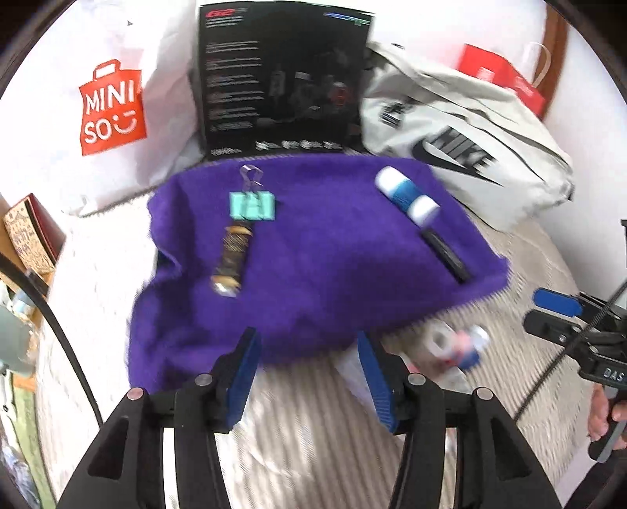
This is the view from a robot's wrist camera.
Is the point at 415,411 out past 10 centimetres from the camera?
No
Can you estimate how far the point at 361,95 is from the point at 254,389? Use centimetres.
39.2 centimetres
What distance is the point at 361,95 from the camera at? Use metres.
0.285 metres
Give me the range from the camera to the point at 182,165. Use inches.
10.4 inches
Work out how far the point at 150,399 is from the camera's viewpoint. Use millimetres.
65 millimetres
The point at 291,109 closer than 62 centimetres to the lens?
Yes
